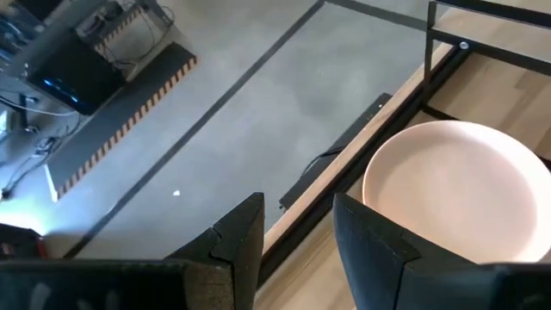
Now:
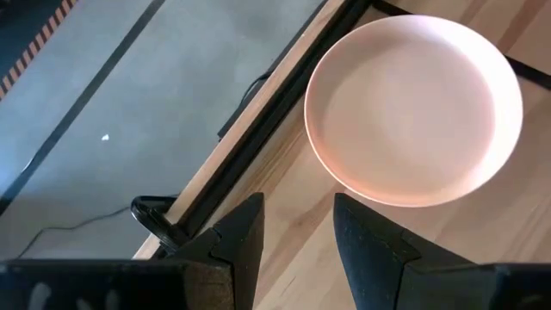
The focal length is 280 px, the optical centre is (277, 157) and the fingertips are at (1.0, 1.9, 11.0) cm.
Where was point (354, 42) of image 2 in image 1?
[408, 138]
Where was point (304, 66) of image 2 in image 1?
[364, 153]
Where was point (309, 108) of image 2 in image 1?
[367, 186]
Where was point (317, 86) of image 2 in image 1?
[374, 169]
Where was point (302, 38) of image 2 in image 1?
[364, 131]
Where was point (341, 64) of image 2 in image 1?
[396, 153]
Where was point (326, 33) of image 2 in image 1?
[384, 128]
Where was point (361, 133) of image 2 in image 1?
[412, 211]
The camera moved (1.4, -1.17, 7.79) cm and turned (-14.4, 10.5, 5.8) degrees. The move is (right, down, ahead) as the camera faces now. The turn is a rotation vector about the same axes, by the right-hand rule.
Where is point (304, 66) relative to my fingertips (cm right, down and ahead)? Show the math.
Same point in image 1: (364, 153)
Lens distortion: small
Without the rotation = (364, 153) rotated by (14.4, -10.5, -5.8) degrees = (308, 76)
Disparity in y = 76 - 66 = 10 px
Pixels from centre = 76 - 157 = -81 px
Depth = (focal length × move down - pixels from centre × move ahead) / disparity = (280 × (-1.17) - (-81) × 7.79) / 10 = (-327.6 - (-630.99)) / 10 = 303.39 / 10 = 30.3 cm
Right of the camera = (x - centre x) × depth / focal length = (304 - 277) × 30.3 / 280 = 2.9 cm
Down from the camera = (y - centre y) × depth / focal length = (66 - 157) × 30.3 / 280 = -9.8 cm
Offset = (right, down, depth) - fingertips = (2.9, -9.8, 30.3) - (1.0, 1.9, 11.0) = (1.9, -11.7, 19.3) cm
Between the fingers? no
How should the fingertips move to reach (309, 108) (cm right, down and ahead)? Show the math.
Same point in image 1: (367, 186)
Lens distortion: small
Without the rotation = (367, 186) rotated by (14.4, -10.5, -5.8) degrees = (312, 109)
Disparity in x = 312 - 309 = 3 px, too small to triangulate
Depth ≈ 28.3 cm
Right of the camera = (x - centre x) × depth / focal length = (309 - 277) × 28.3 / 280 = 3.2 cm
Down from the camera = (y - centre y) × depth / focal length = (108 - 157) × 28.3 / 280 = -5.0 cm
Offset = (right, down, depth) - fingertips = (3.2, -5.0, 28.3) - (1.0, 1.9, 11.0) = (2.2, -6.9, 17.3) cm
Between the fingers? no
